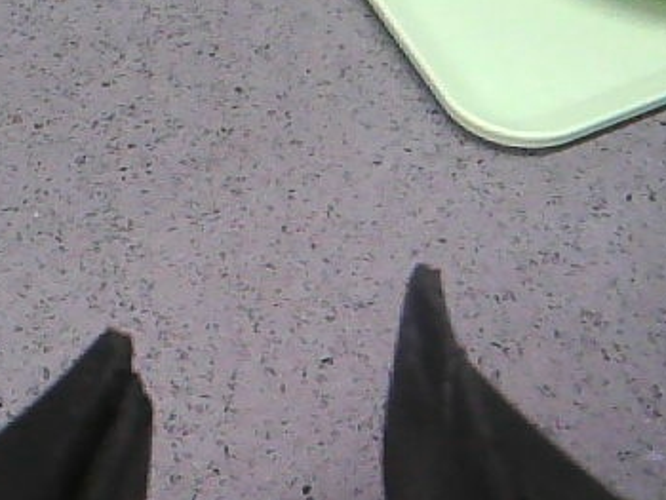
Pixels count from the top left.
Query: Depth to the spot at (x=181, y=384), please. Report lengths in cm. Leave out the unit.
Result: 29.9
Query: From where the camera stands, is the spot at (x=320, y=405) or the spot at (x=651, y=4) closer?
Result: spot at (x=320, y=405)
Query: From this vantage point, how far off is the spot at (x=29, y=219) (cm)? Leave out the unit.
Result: 33.1
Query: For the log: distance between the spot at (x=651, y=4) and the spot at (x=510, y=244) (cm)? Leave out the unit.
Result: 13.5
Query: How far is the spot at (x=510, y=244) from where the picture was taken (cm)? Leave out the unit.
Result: 32.8
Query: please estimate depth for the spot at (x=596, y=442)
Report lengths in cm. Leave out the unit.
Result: 29.2
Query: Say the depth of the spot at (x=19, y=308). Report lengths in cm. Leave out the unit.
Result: 31.2
